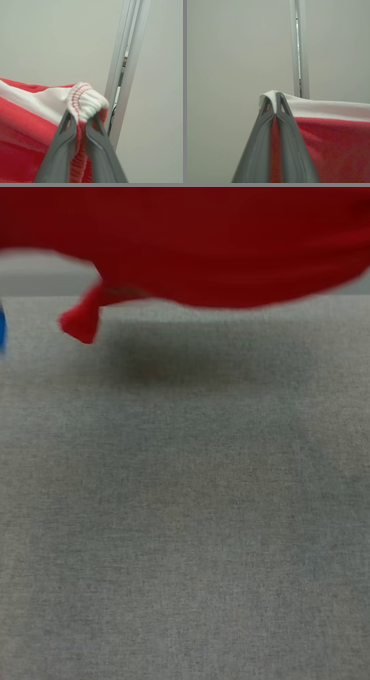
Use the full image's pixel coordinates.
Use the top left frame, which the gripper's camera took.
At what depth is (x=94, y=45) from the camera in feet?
1.744

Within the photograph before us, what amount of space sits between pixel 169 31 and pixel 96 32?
20.4cm

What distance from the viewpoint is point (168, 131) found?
1.588 ft

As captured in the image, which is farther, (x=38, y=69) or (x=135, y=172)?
(x=38, y=69)

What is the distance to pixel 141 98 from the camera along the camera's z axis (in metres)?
0.492

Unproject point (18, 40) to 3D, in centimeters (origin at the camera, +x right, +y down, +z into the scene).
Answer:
(-27.6, -19.4, 62.0)

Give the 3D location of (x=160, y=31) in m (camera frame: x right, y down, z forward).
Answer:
(0.185, -0.161, 0.461)

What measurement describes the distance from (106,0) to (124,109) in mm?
331

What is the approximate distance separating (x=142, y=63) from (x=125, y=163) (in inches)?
12.45

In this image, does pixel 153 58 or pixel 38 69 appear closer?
pixel 153 58

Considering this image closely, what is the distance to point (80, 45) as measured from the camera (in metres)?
0.545

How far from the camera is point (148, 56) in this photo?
1.560 ft

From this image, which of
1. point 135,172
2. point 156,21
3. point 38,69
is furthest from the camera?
point 38,69

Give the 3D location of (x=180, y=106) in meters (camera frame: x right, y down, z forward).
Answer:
(0.245, 0.042, 0.463)

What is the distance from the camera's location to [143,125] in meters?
0.499

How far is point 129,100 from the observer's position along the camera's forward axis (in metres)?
0.500

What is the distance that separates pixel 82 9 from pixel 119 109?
33.1 cm

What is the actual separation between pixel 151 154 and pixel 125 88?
0.216 m

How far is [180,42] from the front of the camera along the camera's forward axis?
44.7 centimetres

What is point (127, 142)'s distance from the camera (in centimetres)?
51.8

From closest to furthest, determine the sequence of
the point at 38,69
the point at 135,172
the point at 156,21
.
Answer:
the point at 156,21, the point at 135,172, the point at 38,69

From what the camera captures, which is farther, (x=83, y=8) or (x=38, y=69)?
(x=38, y=69)

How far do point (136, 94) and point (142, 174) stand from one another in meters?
0.256
